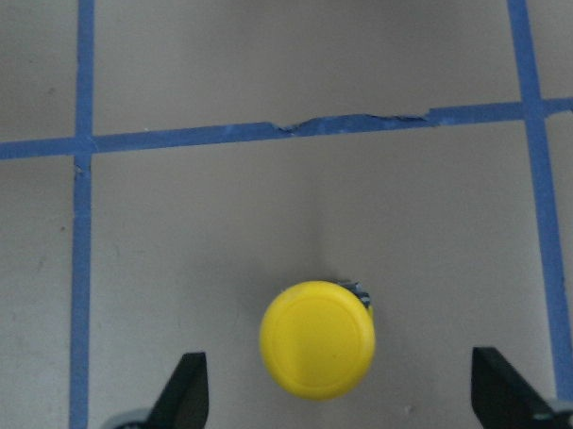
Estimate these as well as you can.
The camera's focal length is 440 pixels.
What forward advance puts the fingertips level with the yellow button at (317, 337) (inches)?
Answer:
approx. 0.5 in
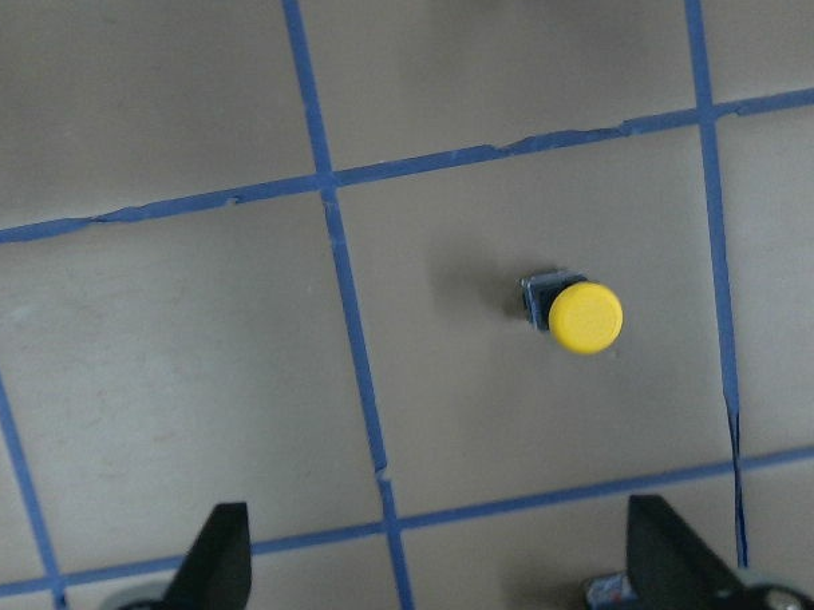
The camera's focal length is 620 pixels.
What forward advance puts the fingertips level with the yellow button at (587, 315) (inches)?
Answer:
approx. 6.8 in
